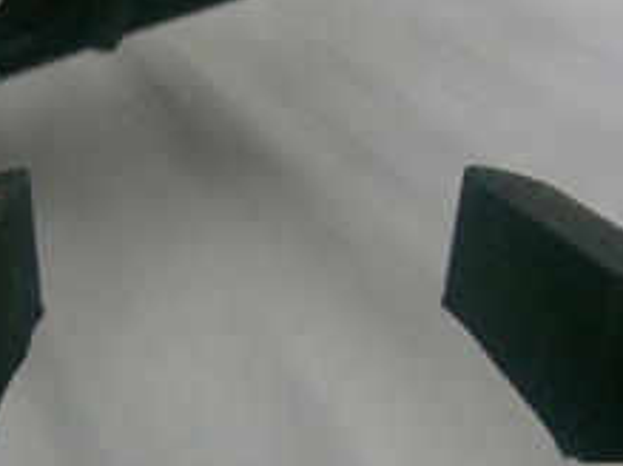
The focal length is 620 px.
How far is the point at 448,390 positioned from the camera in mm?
198

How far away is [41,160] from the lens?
10.66 inches

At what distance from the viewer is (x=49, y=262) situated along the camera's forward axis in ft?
0.79

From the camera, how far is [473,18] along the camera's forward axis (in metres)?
0.28

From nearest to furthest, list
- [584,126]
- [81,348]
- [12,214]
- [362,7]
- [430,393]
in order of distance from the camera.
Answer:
[12,214], [430,393], [81,348], [584,126], [362,7]

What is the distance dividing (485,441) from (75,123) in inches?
8.52

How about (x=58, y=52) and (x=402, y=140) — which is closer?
(x=58, y=52)

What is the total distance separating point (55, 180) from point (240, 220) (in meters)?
0.09

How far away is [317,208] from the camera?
0.24 m

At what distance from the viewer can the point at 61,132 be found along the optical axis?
0.916 ft

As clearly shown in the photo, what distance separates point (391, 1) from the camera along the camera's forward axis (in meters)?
0.29

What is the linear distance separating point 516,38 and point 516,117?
0.04m

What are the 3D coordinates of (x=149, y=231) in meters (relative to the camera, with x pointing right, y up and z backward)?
(-0.065, 0.001, -0.243)

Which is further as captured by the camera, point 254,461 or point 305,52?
point 305,52

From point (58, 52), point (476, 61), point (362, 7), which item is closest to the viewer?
point (58, 52)

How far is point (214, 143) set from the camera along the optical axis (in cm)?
26.1

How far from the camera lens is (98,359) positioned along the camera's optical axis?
0.22 metres

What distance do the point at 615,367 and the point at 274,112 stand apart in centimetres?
21.2

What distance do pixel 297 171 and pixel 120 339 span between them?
94mm

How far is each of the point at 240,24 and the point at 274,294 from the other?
0.484 ft

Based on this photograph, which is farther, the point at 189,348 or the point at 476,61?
the point at 476,61

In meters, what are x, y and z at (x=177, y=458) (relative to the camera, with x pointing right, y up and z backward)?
(-0.043, -0.073, -0.195)

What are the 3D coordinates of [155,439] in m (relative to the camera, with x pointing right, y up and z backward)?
(-0.052, -0.068, -0.200)
